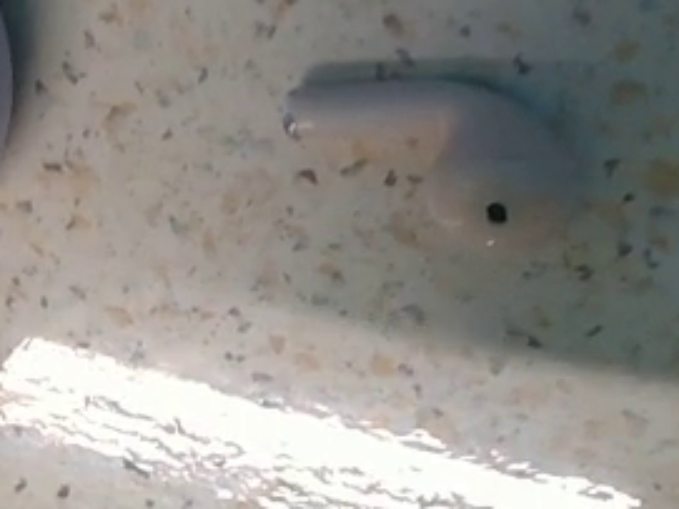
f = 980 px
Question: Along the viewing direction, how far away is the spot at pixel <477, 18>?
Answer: Its depth is about 105 millimeters.

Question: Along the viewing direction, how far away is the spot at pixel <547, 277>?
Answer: Its depth is about 112 millimeters.

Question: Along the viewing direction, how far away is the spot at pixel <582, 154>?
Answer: Its depth is about 107 millimeters.

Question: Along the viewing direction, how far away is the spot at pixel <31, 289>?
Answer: Its depth is about 130 millimeters.

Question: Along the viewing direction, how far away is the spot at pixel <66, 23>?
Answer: Its depth is about 117 millimeters.

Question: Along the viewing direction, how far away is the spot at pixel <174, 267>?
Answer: Its depth is about 124 millimeters.

